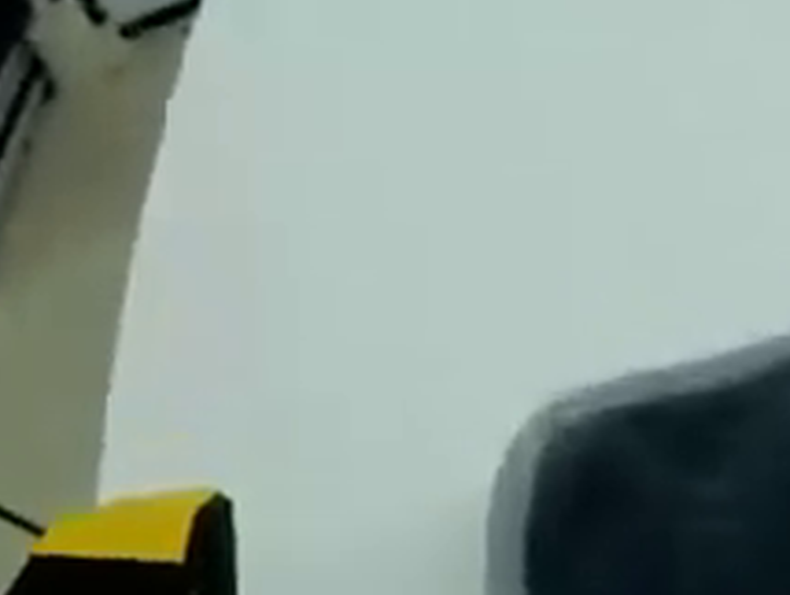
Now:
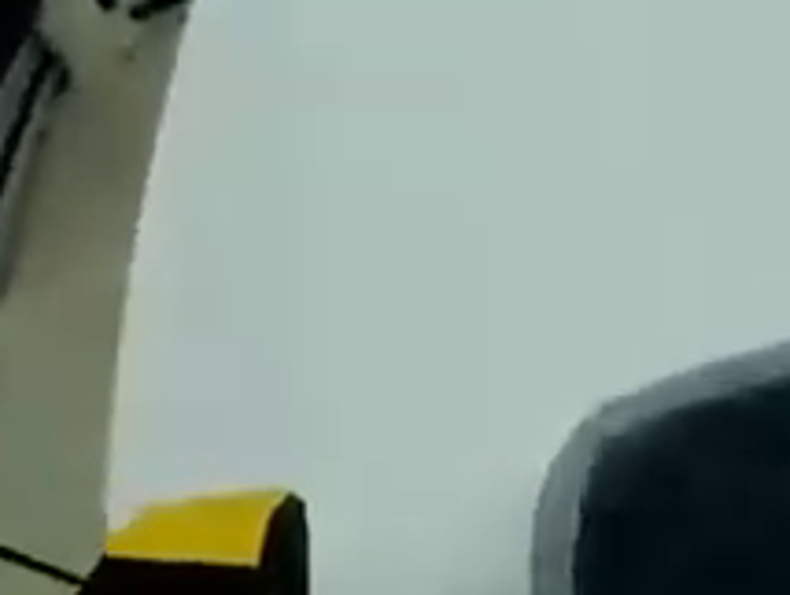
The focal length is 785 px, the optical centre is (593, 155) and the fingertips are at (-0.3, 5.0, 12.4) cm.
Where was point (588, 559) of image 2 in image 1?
[537, 553]
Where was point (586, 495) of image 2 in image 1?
[535, 486]
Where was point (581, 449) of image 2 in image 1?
[532, 441]
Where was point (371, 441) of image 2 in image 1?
[332, 436]
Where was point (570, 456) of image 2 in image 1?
[522, 448]
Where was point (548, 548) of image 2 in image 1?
[501, 539]
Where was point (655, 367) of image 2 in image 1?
[594, 370]
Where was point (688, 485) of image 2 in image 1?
[618, 480]
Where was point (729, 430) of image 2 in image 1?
[656, 431]
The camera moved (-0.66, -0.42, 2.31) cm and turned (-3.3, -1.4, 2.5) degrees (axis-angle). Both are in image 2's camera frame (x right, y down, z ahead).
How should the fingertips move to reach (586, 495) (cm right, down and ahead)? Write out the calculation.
Match in image 1: (535, 486)
Lens distortion: large, but it mostly cancels out here
Without the rotation = (535, 486) rotated by (3.3, 1.4, -2.5) degrees = (568, 435)
Parallax in y = 435 - 495 = -60 px
Pixels from centre = 435 - 155 = 280 px
Depth = (focal length * move down - pixels from centre * move ahead) / parallax = (785 * (-0.42) - 280 * 2.31) / (-60) = (-329.7 - 646.8) / (-60) = -976.5 / (-60) = 16.3 cm
Right of the camera ≈ -0.2 cm
Down from the camera ≈ 7.6 cm
From the fingertips = (right, down, depth) - fingertips = (-0.2, 7.6, 16.3) - (-0.3, 5.0, 12.4) = (0.1, 2.6, 3.9) cm
Between the fingers? no
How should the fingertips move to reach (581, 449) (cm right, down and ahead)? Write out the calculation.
Match in image 1: (532, 441)
Lens distortion: small
Without the rotation = (532, 441) rotated by (3.3, 1.4, -2.5) degrees = (564, 392)
Parallax in y = 392 - 449 = -57 px
Pixels from centre = 392 - 155 = 237 px
Depth = (focal length * move down - pixels from centre * move ahead) / parallax = (785 * (-0.42) - 237 * 2.31) / (-57) = (-329.7 - 547.47) / (-57) = -877.17 / (-57) = 15.4 cm
Right of the camera ≈ -0.2 cm
Down from the camera ≈ 6.0 cm
From the fingertips = (right, down, depth) - fingertips = (-0.2, 6.0, 15.4) - (-0.3, 5.0, 12.4) = (0.1, 1.0, 3.0) cm
Between the fingers? no
